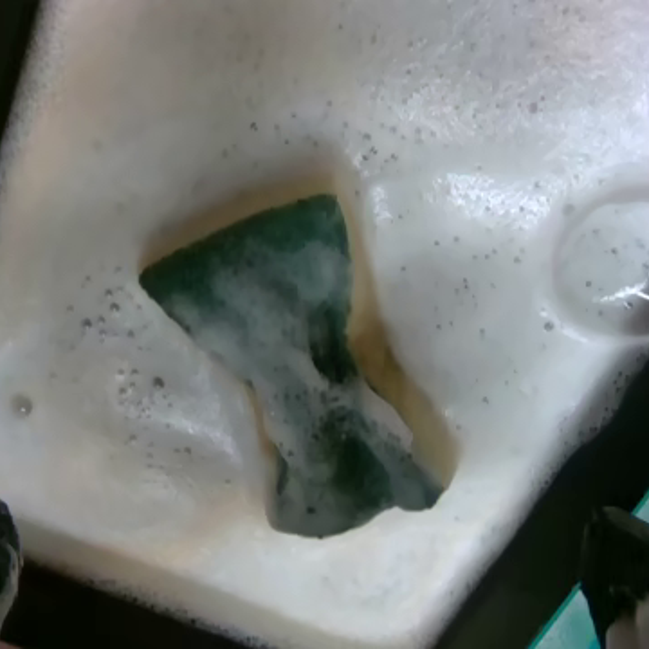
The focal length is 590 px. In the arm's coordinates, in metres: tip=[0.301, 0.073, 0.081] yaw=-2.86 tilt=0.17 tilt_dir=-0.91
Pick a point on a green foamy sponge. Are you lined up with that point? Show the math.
Green foamy sponge: at (298, 377)
Spot straight below the gripper: (311, 391)
Gap right in the picture ≈ -0.003 m
Gap up in the picture ≈ 0.003 m
Picture right, in the arm's axes = (cos(yaw), sin(yaw)) = (cos(-2.86), sin(-2.86)) = (-0.961, -0.278)
Picture up, in the arm's axes = (-sin(yaw), cos(yaw)) = (0.278, -0.961)
Move = gap right × picture right + gap up × picture up = -0.003 × (-0.961, -0.278) + 0.003 × (0.278, -0.961) = (0.004, -0.002) m
Target = tip + move = (0.301, 0.073) + (0.004, -0.002) = (0.305, 0.071) m
Length of the move = √(0.004² + (-0.002)²) = 0.004 m
Lined up (within 0.02 m)? 0.004 < 0.02, so yes
